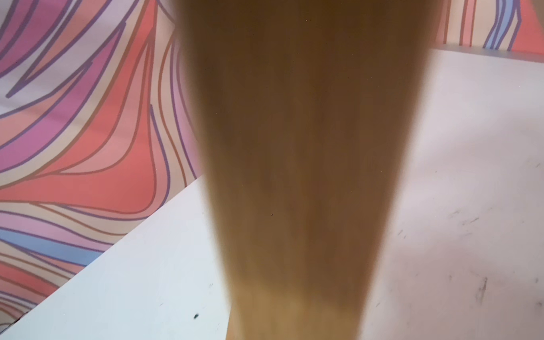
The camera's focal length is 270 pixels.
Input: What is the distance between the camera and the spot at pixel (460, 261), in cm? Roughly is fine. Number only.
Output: 16
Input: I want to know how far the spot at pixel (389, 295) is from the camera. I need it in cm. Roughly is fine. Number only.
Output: 17
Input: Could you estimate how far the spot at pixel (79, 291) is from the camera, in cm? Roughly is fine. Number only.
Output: 34
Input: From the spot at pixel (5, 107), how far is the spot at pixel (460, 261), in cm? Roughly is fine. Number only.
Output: 47
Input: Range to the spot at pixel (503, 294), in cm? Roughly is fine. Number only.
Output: 14
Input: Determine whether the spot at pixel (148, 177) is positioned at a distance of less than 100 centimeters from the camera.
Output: yes
